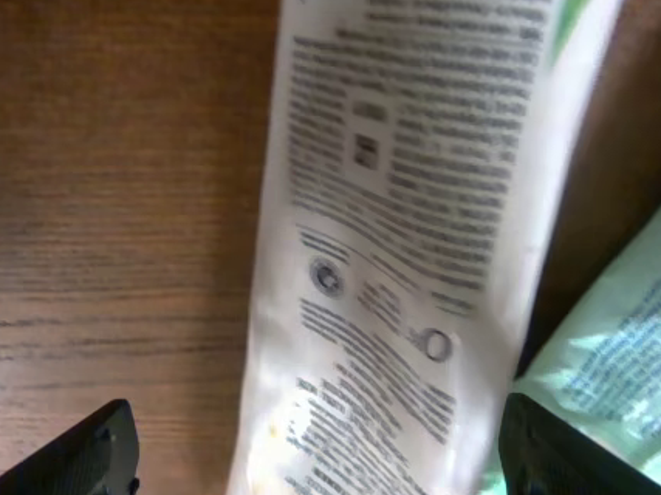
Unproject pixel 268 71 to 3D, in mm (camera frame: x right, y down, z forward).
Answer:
(-13, -38, 108)

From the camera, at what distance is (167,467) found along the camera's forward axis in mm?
153

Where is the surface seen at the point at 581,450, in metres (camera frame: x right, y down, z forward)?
(0.037, 0.030, 0.075)

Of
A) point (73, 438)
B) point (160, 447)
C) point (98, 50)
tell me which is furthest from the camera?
point (160, 447)

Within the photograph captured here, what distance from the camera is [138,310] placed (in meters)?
0.129

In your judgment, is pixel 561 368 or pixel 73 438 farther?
pixel 561 368

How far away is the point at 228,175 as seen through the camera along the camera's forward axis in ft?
0.382

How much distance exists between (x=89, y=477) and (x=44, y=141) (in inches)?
2.86

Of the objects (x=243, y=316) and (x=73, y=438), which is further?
(x=243, y=316)

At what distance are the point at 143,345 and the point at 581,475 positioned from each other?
0.350ft

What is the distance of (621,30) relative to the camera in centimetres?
11.0

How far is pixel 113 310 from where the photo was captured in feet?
0.422

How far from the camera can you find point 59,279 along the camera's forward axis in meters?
0.124

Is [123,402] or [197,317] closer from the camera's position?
[123,402]

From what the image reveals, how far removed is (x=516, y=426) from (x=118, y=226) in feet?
0.316

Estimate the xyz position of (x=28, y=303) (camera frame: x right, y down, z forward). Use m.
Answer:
(-0.077, 0.014, 0.126)

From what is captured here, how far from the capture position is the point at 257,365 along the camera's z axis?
132 mm

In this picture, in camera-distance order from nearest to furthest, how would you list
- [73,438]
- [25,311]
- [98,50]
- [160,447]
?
1. [73,438]
2. [98,50]
3. [25,311]
4. [160,447]

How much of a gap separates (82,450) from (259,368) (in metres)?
0.061

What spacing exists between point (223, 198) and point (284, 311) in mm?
31

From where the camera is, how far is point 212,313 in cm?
13.1

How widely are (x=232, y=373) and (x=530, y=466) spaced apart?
3.25 inches

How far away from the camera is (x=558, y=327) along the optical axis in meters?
0.136
